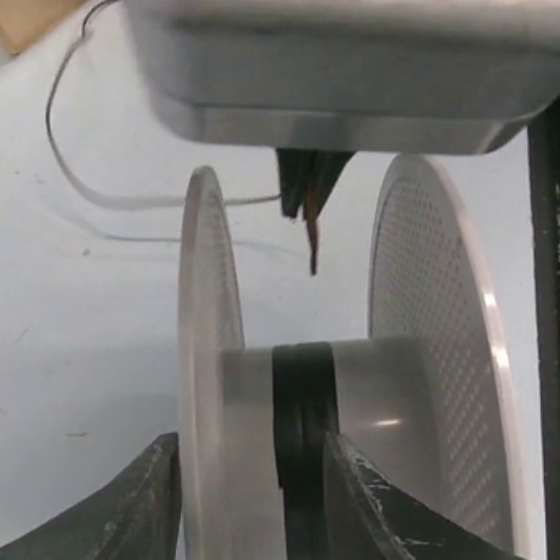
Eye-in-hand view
* **the spool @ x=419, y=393 left or right of hand:** right
* **gripper advance to level with the spool:** 3.4 centimeters
